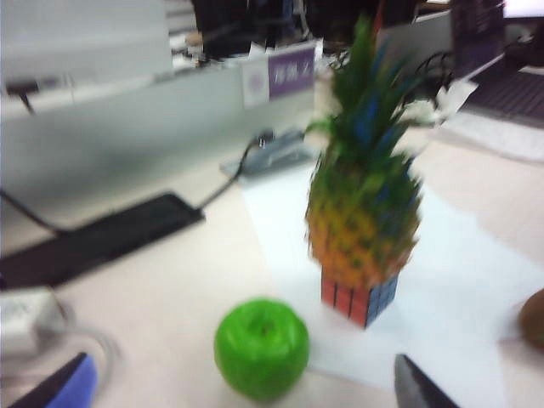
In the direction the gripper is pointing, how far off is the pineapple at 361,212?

Something like 19.5 cm.

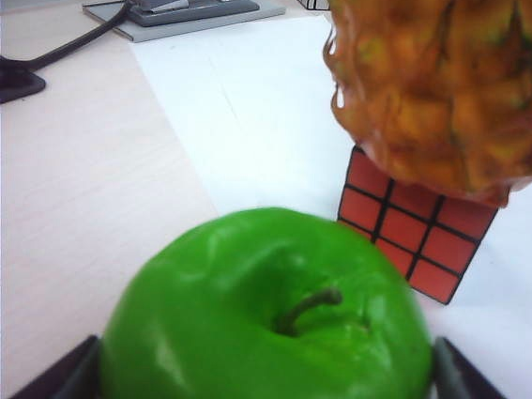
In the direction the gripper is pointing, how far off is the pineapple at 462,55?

Something like 4.4 cm.

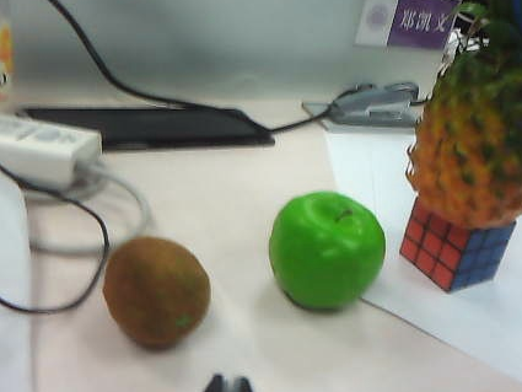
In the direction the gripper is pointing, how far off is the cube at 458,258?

Something like 27.2 cm.

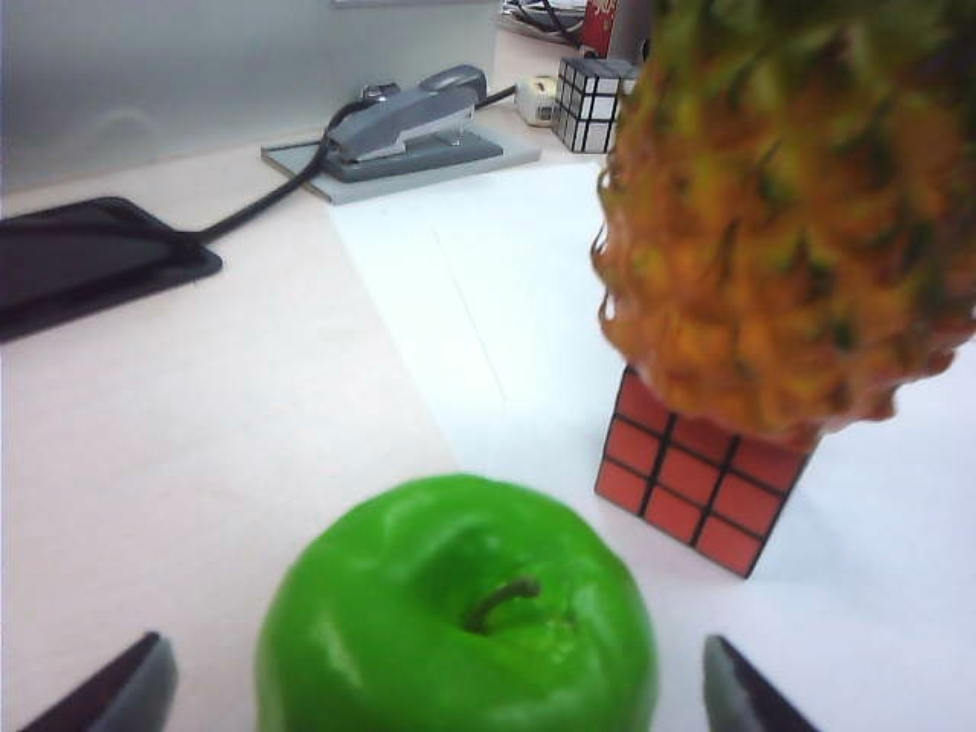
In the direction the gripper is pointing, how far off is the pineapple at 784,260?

Something like 7.6 cm.

